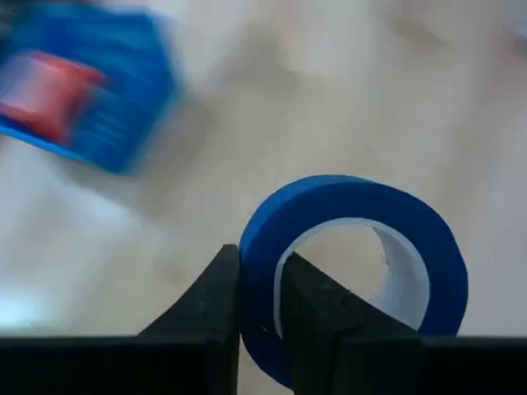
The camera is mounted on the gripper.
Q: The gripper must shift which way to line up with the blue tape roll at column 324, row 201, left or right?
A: right
